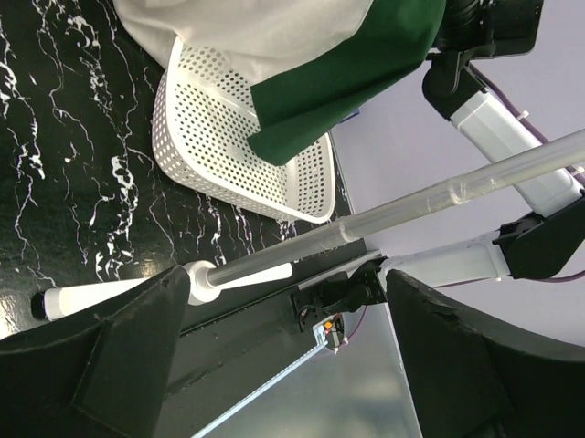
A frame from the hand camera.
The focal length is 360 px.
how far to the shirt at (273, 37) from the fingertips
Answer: 38.3 centimetres
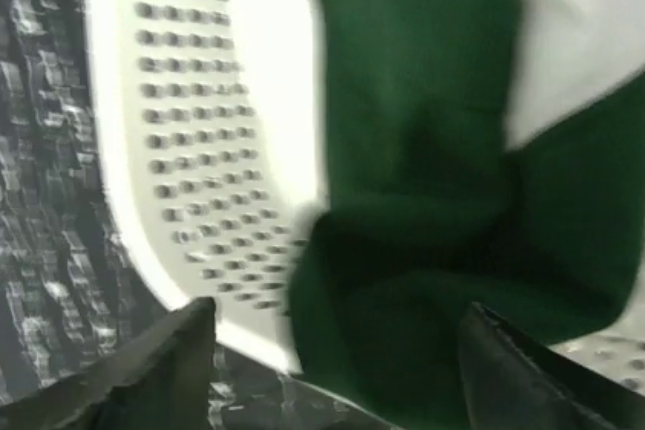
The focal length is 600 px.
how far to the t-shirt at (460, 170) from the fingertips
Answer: 4.7 centimetres
